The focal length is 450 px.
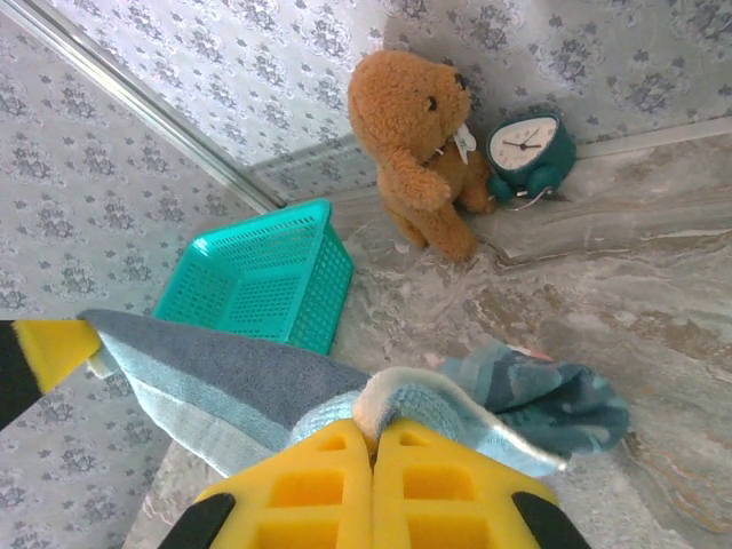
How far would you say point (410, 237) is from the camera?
57.5 centimetres

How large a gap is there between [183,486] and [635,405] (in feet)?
1.913

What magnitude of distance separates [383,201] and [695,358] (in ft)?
1.153

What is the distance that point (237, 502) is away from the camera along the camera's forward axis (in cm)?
6.2

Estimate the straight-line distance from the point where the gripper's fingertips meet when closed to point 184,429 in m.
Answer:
0.139

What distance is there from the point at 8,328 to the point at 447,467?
205 millimetres

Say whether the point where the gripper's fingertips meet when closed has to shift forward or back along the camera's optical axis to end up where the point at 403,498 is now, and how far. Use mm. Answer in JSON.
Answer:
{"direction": "back", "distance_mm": 30}

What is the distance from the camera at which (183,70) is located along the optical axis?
64.5cm

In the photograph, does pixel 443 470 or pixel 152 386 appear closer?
pixel 443 470

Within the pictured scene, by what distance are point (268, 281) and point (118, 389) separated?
0.939 ft

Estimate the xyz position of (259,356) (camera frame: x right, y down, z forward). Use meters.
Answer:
(-0.045, 0.033, 0.183)

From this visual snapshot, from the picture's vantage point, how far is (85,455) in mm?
660

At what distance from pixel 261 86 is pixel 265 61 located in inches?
1.95

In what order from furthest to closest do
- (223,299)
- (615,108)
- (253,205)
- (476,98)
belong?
(253,205) → (223,299) → (476,98) → (615,108)

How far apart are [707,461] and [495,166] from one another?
0.329m

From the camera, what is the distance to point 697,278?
1.198 feet

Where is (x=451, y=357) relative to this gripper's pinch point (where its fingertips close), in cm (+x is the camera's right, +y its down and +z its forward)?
(8.7, 5.1, 37.6)

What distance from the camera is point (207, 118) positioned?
0.733m

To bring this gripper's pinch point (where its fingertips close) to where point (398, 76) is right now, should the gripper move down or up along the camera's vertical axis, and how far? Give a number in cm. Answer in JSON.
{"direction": "up", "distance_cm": 22.1}

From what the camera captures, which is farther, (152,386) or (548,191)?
(548,191)

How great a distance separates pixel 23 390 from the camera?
0.621 feet

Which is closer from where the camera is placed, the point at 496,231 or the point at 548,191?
the point at 548,191

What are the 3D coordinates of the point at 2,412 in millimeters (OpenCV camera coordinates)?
(-151, 57, 184)

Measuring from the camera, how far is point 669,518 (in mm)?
302

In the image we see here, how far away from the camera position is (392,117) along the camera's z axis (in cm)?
41.5

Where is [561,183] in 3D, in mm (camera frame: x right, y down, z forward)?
(206, -97, 473)

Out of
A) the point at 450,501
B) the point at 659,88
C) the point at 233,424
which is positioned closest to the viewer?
the point at 450,501
